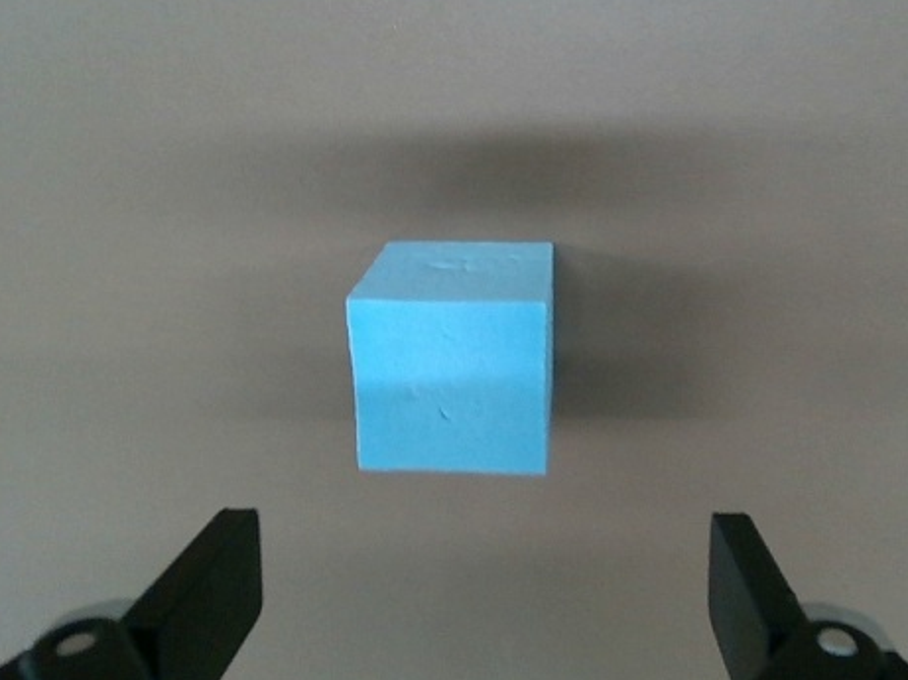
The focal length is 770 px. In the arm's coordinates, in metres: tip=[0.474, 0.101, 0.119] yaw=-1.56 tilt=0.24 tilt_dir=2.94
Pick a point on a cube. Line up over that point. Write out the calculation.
Cube: pixel (452, 357)
Spot straight below the gripper: (510, 386)
Offset right in the picture ≈ -0.017 m
Offset up in the picture ≈ 0.009 m
Picture right, in the arm's axes = (cos(yaw), sin(yaw)) = (cos(-1.56), sin(-1.56)) = (0.011, -1.000)
Picture up, in the arm's axes = (-sin(yaw), cos(yaw)) = (1.000, 0.011)
Move = offset right · picture right + offset up · picture up = -0.017 · (0.011, -1.000) + 0.009 · (1.000, 0.011) = (0.009, 0.017) m
Goal = tip + move = (0.474, 0.101) + (0.009, 0.017) = (0.483, 0.118) m
Length of the move = √(0.009² + 0.017²) = 0.019 m
Lined up before moving (within 0.02 m)? 0.019 < 0.02, so yes
